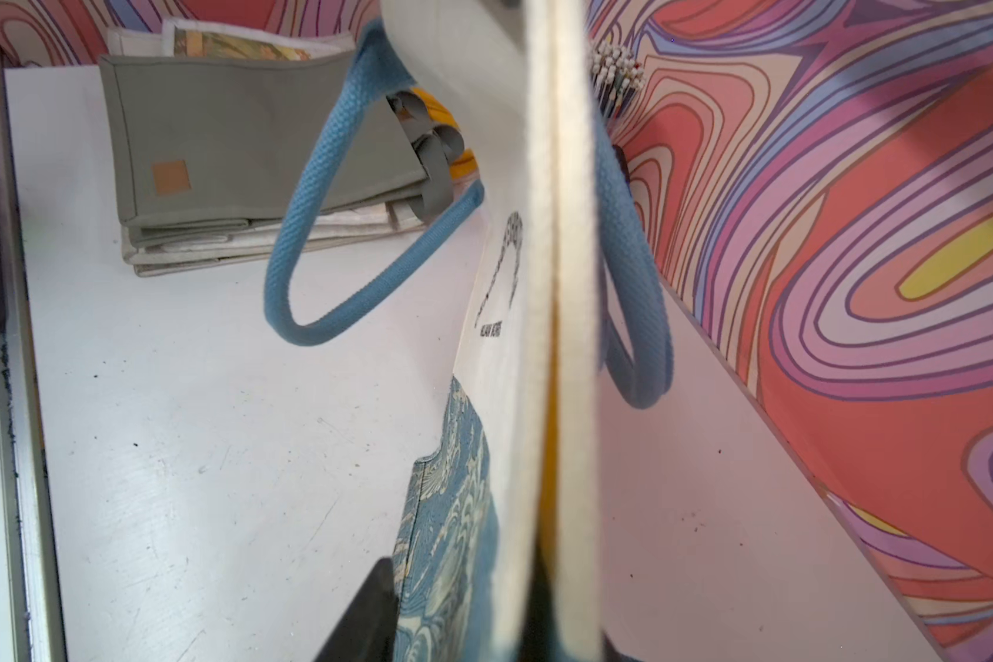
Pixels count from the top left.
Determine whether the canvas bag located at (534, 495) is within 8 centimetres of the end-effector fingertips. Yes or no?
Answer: Yes.
